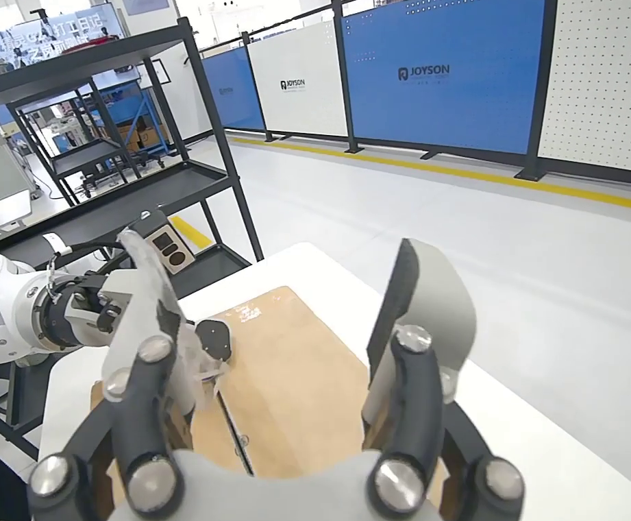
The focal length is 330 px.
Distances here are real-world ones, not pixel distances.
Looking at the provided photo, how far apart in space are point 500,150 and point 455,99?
445mm

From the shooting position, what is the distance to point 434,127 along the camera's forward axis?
2.427m

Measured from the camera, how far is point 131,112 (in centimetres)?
286.4

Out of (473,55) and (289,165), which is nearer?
(473,55)

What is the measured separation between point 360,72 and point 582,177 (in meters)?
1.698

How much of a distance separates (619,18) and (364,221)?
1.526 metres

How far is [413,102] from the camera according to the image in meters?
2.435

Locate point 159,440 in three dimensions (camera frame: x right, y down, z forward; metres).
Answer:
(-0.032, 0.037, 0.065)

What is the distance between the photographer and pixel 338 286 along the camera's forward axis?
633mm

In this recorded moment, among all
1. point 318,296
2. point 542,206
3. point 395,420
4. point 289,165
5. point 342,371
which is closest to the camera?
point 395,420

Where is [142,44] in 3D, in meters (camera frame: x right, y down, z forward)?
(-0.352, -0.431, 0.617)

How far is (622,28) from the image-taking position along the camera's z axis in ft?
4.676

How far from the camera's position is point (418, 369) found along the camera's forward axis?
0.261 ft

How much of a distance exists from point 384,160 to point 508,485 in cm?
283.6

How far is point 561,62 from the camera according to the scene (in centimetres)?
167.5

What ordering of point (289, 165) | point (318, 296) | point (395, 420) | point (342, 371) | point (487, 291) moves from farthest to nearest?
point (289, 165), point (487, 291), point (318, 296), point (342, 371), point (395, 420)

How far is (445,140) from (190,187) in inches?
84.14

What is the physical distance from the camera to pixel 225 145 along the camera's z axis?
0.816 meters

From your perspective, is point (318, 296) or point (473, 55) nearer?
point (318, 296)

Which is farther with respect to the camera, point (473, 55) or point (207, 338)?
point (473, 55)

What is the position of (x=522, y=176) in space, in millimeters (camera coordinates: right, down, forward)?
(1281, -503, 2103)

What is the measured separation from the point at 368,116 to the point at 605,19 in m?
1.618

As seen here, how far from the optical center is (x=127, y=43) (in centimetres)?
59.9
